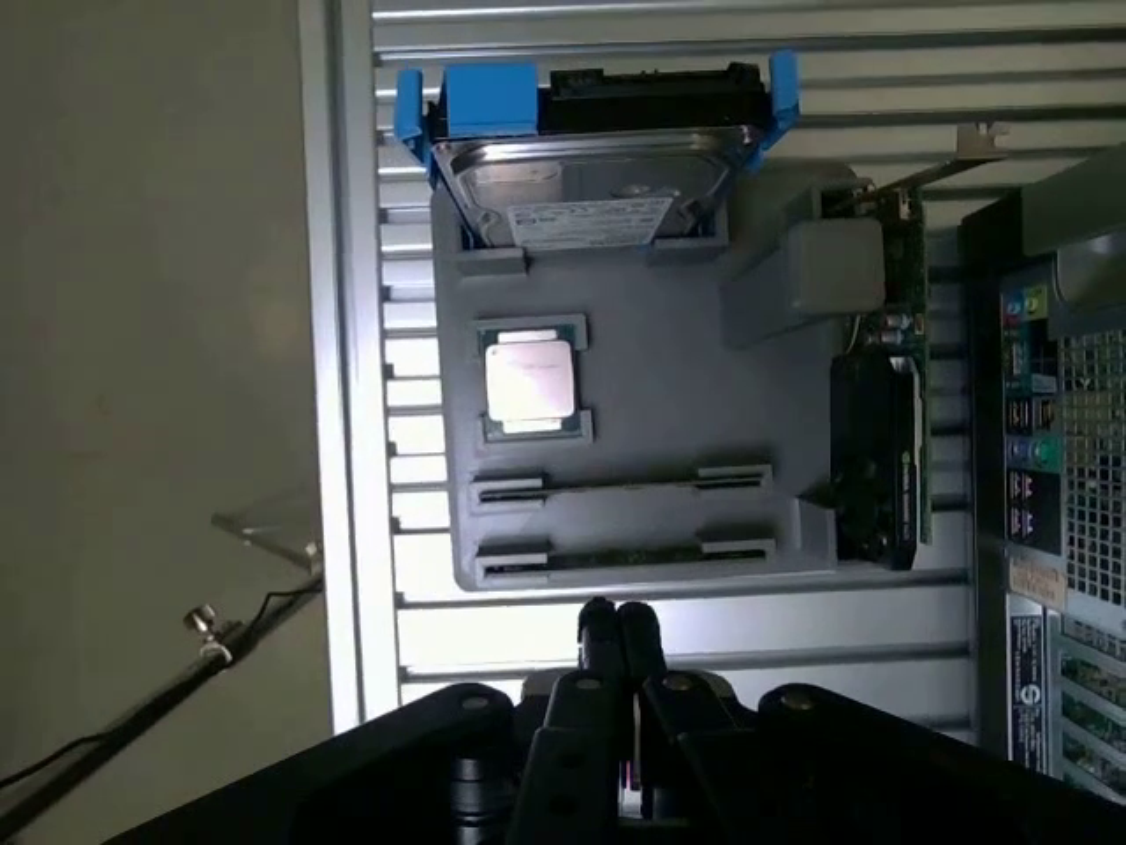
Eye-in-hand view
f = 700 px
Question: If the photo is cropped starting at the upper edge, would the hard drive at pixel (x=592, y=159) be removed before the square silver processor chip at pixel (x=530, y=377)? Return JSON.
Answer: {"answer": "yes"}

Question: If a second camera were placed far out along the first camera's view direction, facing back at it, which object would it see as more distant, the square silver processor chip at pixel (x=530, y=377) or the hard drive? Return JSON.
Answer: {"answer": "the hard drive"}

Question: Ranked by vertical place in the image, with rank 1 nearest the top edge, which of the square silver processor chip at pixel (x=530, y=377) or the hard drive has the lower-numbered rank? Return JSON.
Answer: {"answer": "the hard drive"}

